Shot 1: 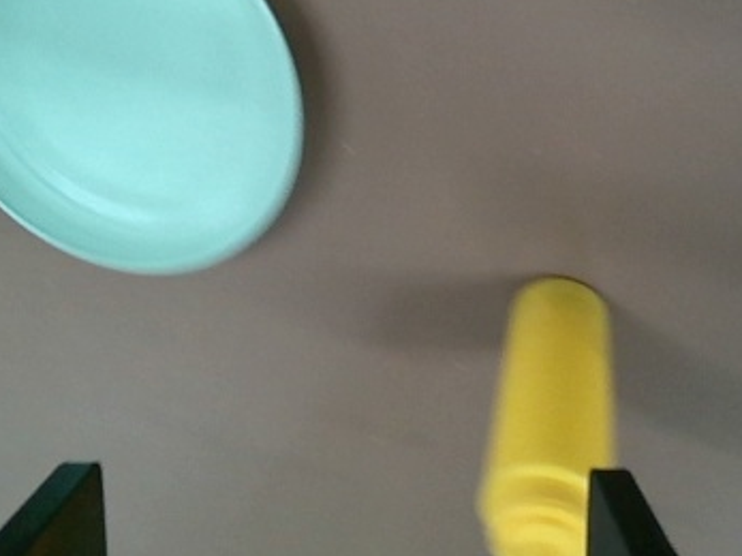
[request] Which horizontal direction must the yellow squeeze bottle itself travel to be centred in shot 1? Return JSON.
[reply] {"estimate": "left"}
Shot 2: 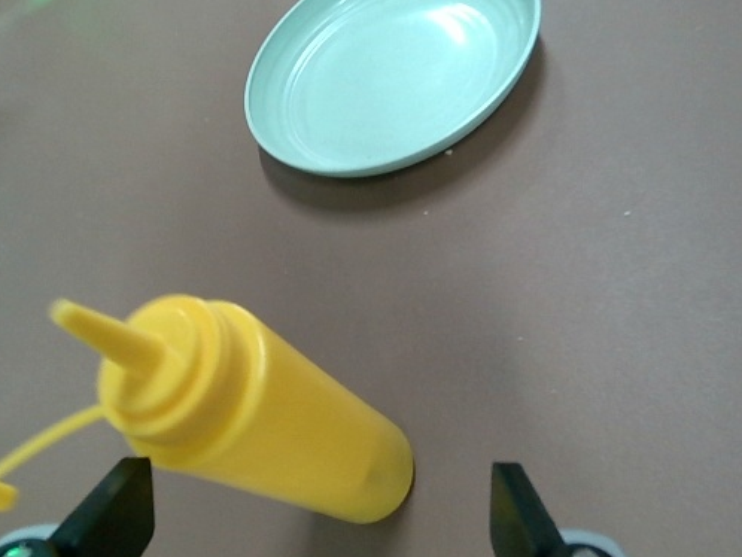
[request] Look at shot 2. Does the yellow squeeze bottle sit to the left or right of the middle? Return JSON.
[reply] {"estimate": "left"}
